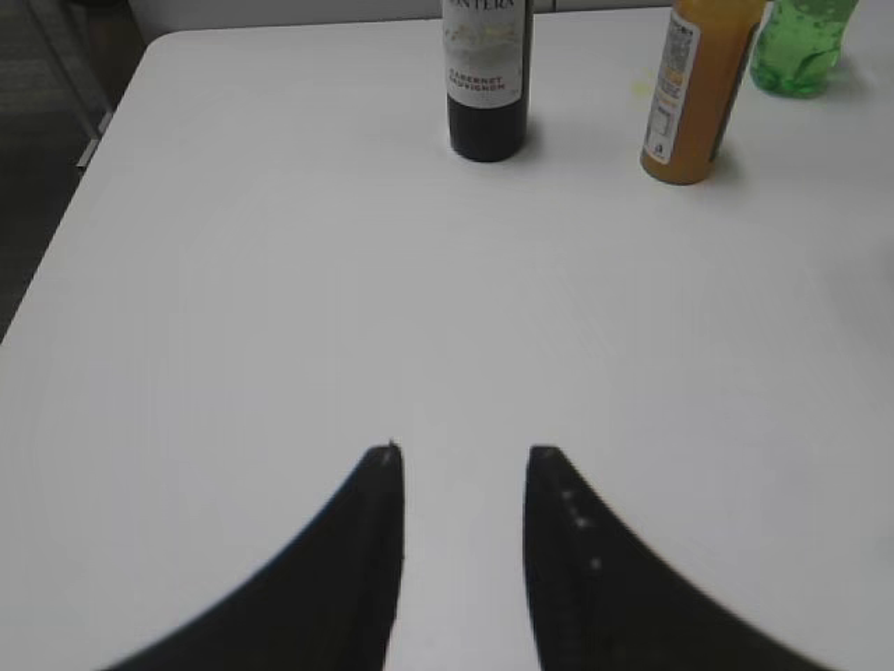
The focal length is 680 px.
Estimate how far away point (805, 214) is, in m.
0.464
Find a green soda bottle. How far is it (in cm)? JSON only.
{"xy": [799, 45], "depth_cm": 51.4}
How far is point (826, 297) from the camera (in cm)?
41.9
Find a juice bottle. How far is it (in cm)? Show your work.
Position in the image: (713, 31)
Edge pixels: (658, 78), (735, 95)
Size in the image = sqrt((735 - 658)**2 + (95 - 78)**2) = 79 px
Physical size ~ 4.9 cm
Depth = focal length * physical size / size in the image = 680 * 4.9 / 79 = 42.2 cm
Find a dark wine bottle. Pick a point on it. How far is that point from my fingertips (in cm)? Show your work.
Where the fingertips would meet: pixel (463, 500), depth ~ 12.0 cm
Dark wine bottle: pixel (485, 31), depth ~ 43.4 cm
Ahead = object depth - fingertip depth = 43.4 - 12.0 = 31.4 cm
Right of the fingertips ~ 1.9 cm
Down from the fingertips ~ -21.1 cm
Distance = sqrt(ahead**2 + right**2 + down**2) = sqrt(31.4**2 + 1.9**2 + (-21.1)**2) = 37.9 cm
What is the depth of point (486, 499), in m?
0.354
